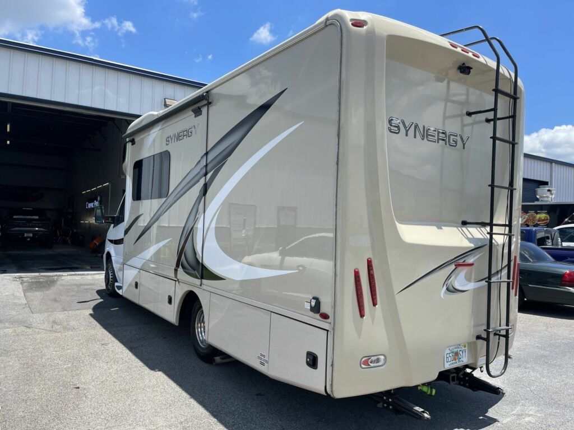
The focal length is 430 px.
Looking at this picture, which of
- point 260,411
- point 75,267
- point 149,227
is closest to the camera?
point 260,411

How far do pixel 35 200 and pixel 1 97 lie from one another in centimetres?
2438

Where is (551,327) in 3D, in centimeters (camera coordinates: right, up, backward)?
(442, -188, -723)

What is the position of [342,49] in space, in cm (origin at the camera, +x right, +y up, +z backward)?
(39, 116, -302)

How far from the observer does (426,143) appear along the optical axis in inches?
136

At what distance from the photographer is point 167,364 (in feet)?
15.8

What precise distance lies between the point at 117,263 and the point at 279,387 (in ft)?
14.5

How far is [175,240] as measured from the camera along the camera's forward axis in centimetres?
521

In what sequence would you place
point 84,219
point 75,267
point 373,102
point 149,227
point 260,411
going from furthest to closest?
1. point 84,219
2. point 75,267
3. point 149,227
4. point 260,411
5. point 373,102

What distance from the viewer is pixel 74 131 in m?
23.0

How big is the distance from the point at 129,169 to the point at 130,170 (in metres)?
0.06

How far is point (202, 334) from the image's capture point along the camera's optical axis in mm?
4902

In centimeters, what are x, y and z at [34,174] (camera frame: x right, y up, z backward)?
(-1880, 303, -3225)

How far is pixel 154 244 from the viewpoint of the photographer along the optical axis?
585 centimetres

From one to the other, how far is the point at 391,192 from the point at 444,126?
86cm

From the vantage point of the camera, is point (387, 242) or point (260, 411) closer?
point (387, 242)

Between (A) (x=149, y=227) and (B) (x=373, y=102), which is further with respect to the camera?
(A) (x=149, y=227)

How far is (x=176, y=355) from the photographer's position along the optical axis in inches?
202

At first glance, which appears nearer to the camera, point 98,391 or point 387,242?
point 387,242

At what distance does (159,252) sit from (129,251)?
144cm

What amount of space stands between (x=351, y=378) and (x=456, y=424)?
1.31m

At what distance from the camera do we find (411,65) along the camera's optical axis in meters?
3.36

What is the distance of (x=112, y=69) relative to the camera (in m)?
12.3
